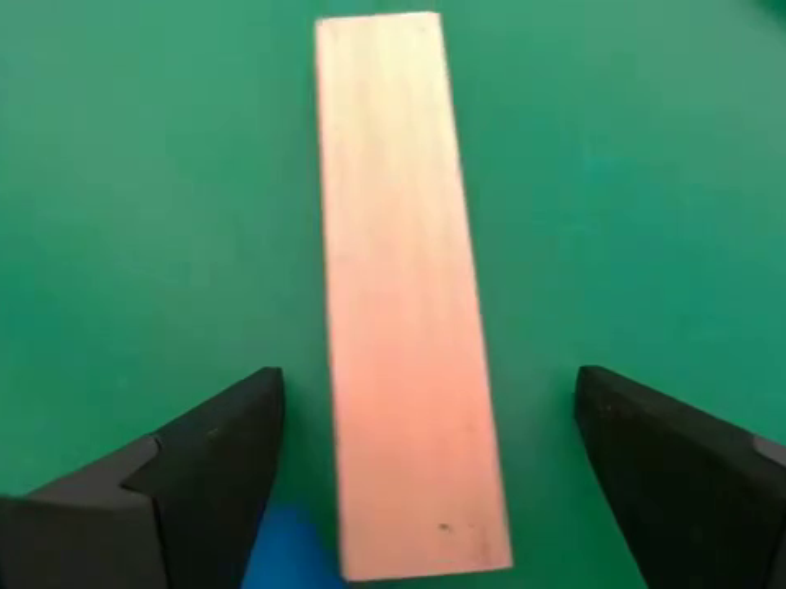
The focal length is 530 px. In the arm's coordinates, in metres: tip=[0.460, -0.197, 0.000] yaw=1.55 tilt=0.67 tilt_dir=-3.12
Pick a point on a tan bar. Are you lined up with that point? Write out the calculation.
Tan bar: pixel (408, 295)
Where the gripper would land if lowered straight down: (428, 388)
Offset right in the image: about -0.004 m
Offset up in the image: about 0.013 m
Image right, in the arm's axes = (cos(yaw), sin(yaw)) = (cos(1.55), sin(1.55)) = (0.021, 1.000)
Image up, in the arm's axes = (-sin(yaw), cos(yaw)) = (-1.000, 0.021)
Move = offset right * image right + offset up * image up = -0.004 * (0.021, 1.000) + 0.013 * (-1.000, 0.021) = (-0.013, -0.004) m
New position = tip + move = (0.460, -0.197) + (-0.013, -0.004) = (0.447, -0.201) m
Distance to move = sqrt((-0.013)^2 + (-0.004)^2) = 0.014 m
Lined up (within 0.02 m)? 0.014 < 0.02, so yes
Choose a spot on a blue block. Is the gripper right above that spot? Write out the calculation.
Blue block: pixel (289, 548)
Where the gripper would land if lowered straight down: (428, 388)
Offset right in the image: about -0.026 m
Offset up in the image: about -0.031 m
Image right, in the arm's axes = (cos(yaw), sin(yaw)) = (cos(1.55), sin(1.55)) = (0.021, 1.000)
Image up, in the arm's axes = (-sin(yaw), cos(yaw)) = (-1.000, 0.021)
Move = offset right * image right + offset up * image up = -0.026 * (0.021, 1.000) + (-0.031) * (-1.000, 0.021) = (0.030, -0.027) m
New position = tip + move = (0.460, -0.197) + (0.030, -0.027) = (0.490, -0.224) m
Distance to move = sqrt(0.030^2 + (-0.027)^2) = 0.040 m
Lined up (within 0.02 m)? 0.040 >= 0.02, so no
